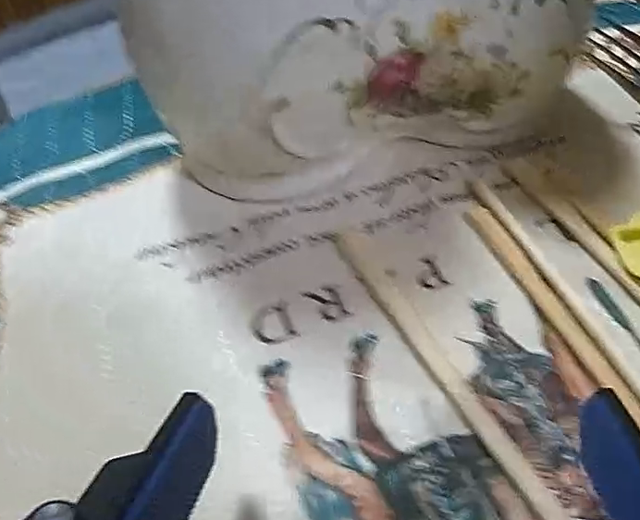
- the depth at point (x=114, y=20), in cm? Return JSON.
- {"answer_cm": 148.2}
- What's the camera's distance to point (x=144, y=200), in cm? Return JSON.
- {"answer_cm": 20.9}
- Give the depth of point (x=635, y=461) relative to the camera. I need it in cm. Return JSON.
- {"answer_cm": 7.9}
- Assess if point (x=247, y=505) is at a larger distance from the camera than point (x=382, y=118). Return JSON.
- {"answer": false}
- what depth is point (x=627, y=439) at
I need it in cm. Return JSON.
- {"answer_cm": 8.4}
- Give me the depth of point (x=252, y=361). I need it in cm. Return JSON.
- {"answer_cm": 16.2}
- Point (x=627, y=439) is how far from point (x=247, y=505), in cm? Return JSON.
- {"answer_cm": 9.2}
